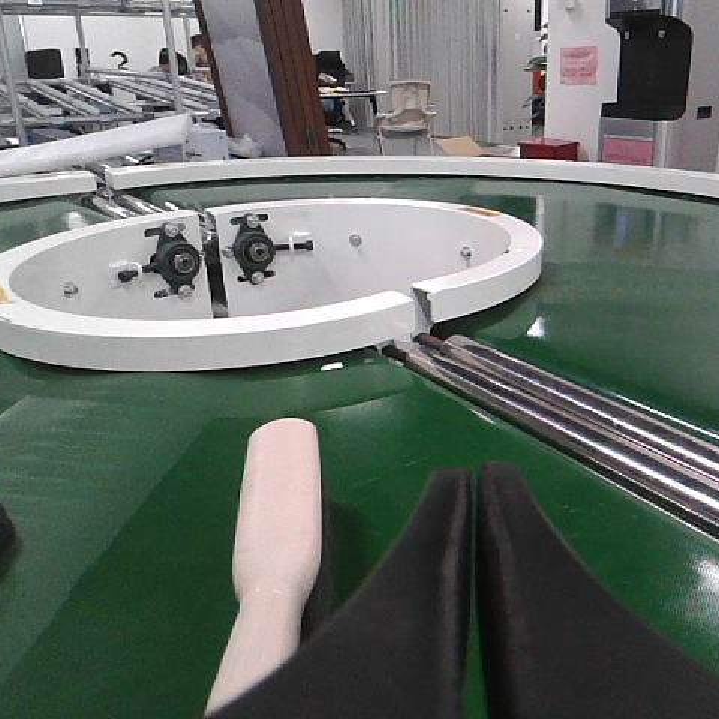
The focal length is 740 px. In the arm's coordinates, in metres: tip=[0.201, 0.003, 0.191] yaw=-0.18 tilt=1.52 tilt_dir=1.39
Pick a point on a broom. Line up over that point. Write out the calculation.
Broom: at (280, 510)
Going straight down, the gripper lands: below the image
Error right in the image ≈ -0.080 m
Error up in the image ≈ 0.177 m
Image right, in the arm's axes = (cos(yaw), sin(yaw)) = (cos(-0.18), sin(-0.18)) = (0.984, -0.179)
Image up, in the arm's axes = (-sin(yaw), cos(yaw)) = (0.179, 0.984)
Move = error right · image right + error up · image up = -0.080 · (0.984, -0.179) + 0.177 · (0.179, 0.984) = (-0.047, 0.188) m
Goal = tip + move = (0.201, 0.003) + (-0.047, 0.188) = (0.154, 0.191) m
Distance to move = √((-0.047)² + 0.188²) = 0.194 m
Lined up before the move (within 0.02 m)? 0.194 ≥ 0.02, so no
